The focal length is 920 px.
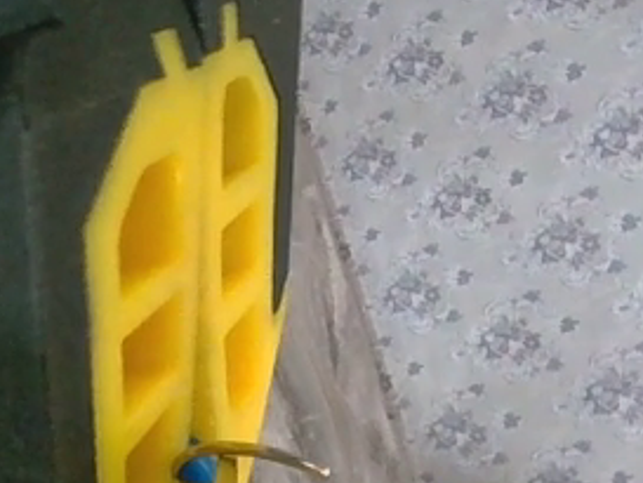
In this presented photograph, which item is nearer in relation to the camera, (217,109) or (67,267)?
(67,267)

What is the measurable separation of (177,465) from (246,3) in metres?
0.043

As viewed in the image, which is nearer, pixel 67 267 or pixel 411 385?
pixel 67 267

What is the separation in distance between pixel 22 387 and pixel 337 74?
29.59 inches

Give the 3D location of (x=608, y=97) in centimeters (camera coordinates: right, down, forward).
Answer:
(20.2, -10.2, 69.1)

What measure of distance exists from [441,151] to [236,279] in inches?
26.32

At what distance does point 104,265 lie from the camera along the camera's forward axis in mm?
65

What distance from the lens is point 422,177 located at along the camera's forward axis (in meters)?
0.761

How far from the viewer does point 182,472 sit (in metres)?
0.087

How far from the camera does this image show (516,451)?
2.388 ft

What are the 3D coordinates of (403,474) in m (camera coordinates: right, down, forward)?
(0.063, 0.183, 0.731)

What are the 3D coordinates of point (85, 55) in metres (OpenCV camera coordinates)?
(-0.016, -0.013, 0.061)

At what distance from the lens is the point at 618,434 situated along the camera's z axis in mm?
692

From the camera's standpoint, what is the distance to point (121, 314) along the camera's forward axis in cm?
6.9

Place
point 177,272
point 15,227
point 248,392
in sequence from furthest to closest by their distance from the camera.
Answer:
point 248,392 → point 177,272 → point 15,227

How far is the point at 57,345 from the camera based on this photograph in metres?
0.061

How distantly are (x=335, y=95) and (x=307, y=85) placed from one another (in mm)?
31

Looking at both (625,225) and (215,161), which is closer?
(215,161)

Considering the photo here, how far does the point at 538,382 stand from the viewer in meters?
0.720

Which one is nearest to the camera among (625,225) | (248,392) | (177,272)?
(177,272)

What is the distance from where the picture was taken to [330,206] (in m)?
0.788
